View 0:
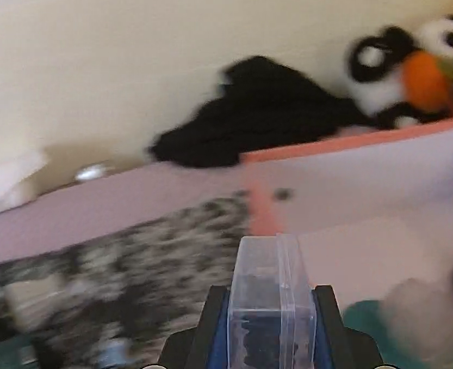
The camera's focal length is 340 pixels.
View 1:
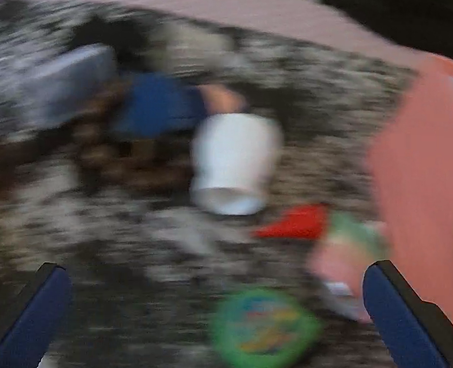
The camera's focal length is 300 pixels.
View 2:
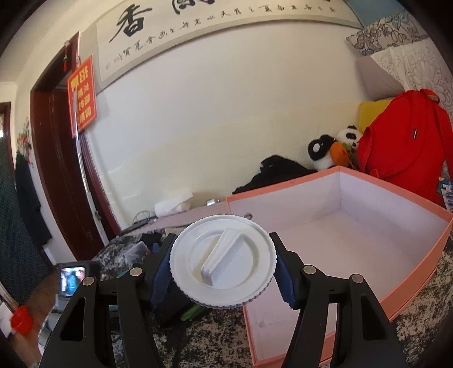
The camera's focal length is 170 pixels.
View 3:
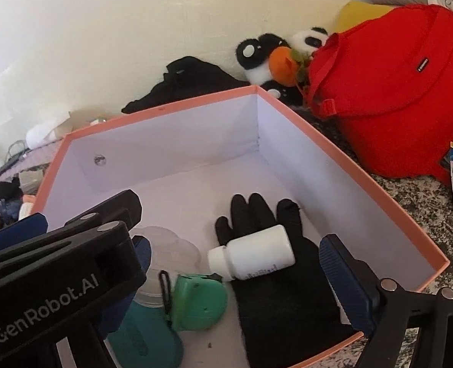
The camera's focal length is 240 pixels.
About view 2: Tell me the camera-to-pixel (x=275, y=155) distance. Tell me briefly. That's 0.766 metres.
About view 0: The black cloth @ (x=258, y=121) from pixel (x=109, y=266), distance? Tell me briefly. The distance is about 0.331 metres.
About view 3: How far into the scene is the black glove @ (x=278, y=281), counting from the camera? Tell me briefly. The black glove @ (x=278, y=281) sits about 0.218 metres away.
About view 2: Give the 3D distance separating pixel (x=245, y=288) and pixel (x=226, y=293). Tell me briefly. About 0.011 metres, straight-line.
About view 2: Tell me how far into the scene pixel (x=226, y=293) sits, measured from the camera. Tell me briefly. It's 0.079 metres away.
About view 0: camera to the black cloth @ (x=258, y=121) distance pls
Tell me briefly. I'd estimate 0.610 metres.
